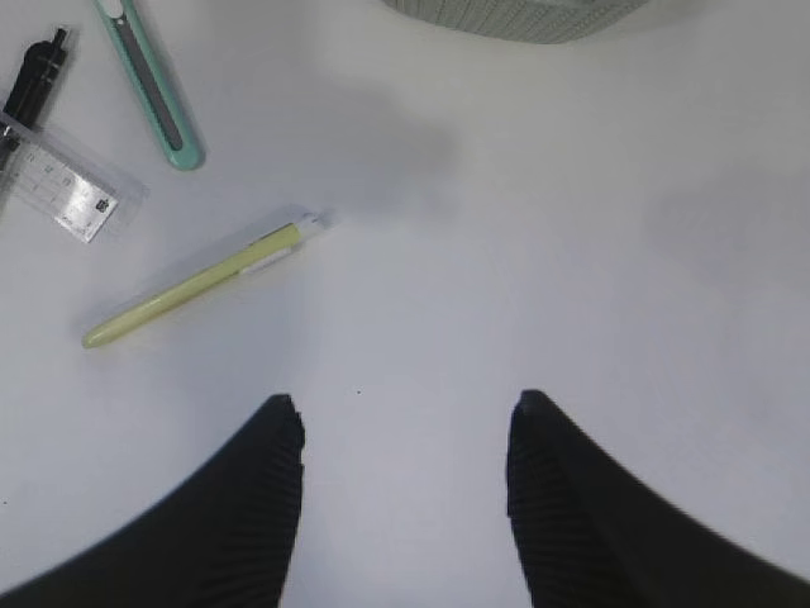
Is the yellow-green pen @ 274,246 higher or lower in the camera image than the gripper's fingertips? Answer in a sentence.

The yellow-green pen @ 274,246 is higher in the camera image.

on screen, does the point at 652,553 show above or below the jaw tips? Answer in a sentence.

In the image, the point at 652,553 is below the jaw tips.

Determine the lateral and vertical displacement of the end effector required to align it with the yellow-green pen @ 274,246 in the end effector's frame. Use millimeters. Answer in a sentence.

The in-plane displacement from the gripper axis to the yellow-green pen @ 274,246 amounts to 60 mm to the left and 38 mm down.

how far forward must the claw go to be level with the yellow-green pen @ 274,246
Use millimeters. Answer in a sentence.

In the gripper's forward direction, the gap from the tips to the yellow-green pen @ 274,246 measures 188 mm.

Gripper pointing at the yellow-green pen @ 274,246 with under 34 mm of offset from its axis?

no

